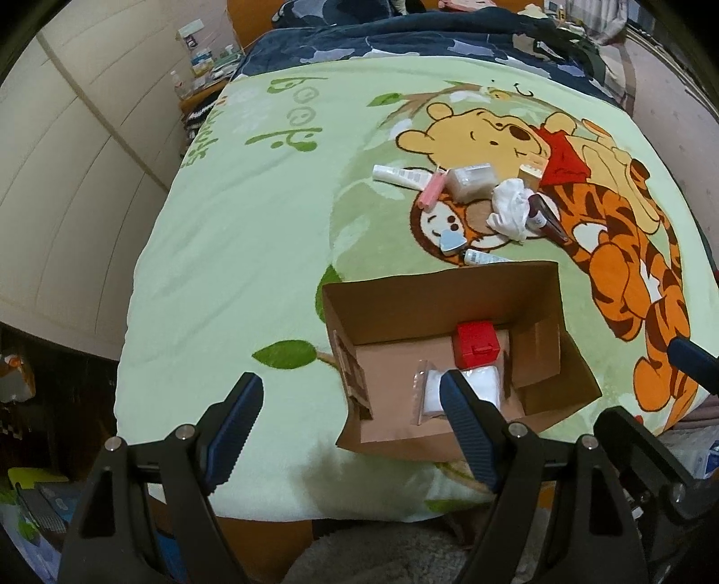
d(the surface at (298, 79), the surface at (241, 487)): 1.02 m
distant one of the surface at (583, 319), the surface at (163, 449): the surface at (583, 319)
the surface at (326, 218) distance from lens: 0.44 m
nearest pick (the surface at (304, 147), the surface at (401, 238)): the surface at (401, 238)
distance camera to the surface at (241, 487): 0.32 m
